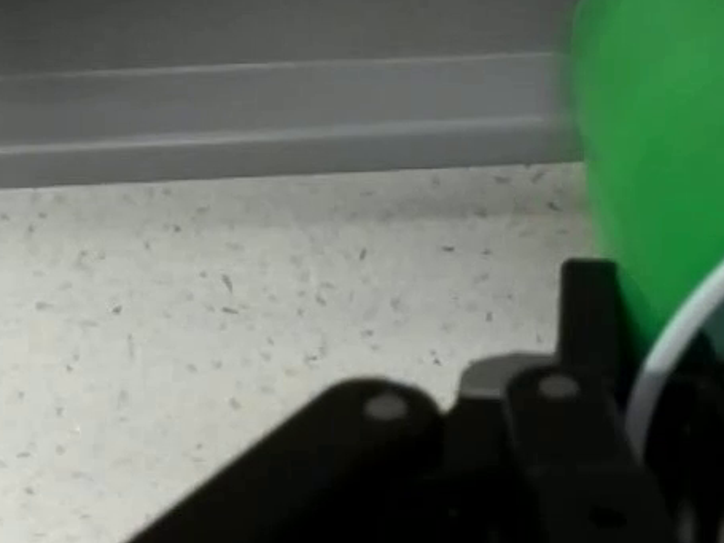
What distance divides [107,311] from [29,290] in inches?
0.79

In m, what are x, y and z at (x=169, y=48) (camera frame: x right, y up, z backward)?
(-0.043, 0.050, -0.258)

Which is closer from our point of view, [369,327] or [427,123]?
[427,123]

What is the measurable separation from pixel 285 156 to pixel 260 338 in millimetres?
67

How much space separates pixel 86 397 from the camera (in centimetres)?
32.0

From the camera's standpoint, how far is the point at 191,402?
321 mm

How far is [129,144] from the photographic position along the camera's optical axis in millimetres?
256

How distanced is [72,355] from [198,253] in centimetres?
4.8

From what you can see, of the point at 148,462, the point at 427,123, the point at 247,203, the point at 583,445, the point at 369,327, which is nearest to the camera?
the point at 583,445

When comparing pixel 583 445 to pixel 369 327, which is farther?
pixel 369 327

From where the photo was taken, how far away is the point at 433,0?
0.251 meters

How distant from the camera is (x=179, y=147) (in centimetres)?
25.6

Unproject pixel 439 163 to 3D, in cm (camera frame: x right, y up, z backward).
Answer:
(1.8, 2.5, -26.0)

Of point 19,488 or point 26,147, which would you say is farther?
point 19,488

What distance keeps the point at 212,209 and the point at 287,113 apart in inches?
1.58

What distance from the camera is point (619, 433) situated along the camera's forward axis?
11.5 cm

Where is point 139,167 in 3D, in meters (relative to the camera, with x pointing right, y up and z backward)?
(-0.050, 0.023, -0.260)

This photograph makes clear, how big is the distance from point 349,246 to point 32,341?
0.290 ft

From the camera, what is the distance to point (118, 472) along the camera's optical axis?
336 mm

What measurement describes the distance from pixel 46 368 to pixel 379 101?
0.401 ft

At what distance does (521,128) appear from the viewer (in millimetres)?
255

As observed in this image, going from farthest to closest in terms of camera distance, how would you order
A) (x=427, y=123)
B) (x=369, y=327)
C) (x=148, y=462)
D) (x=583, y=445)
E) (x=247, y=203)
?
1. (x=148, y=462)
2. (x=369, y=327)
3. (x=247, y=203)
4. (x=427, y=123)
5. (x=583, y=445)

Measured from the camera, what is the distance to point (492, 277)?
0.979 ft
